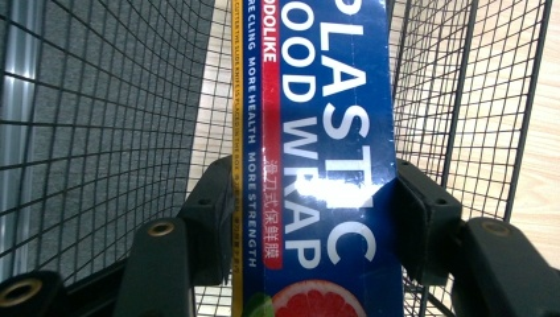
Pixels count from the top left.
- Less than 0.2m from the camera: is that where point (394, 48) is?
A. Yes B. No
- B.
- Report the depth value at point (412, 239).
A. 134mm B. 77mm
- B.
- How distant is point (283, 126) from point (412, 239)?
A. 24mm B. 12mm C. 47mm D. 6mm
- C.
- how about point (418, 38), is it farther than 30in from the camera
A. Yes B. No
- B.
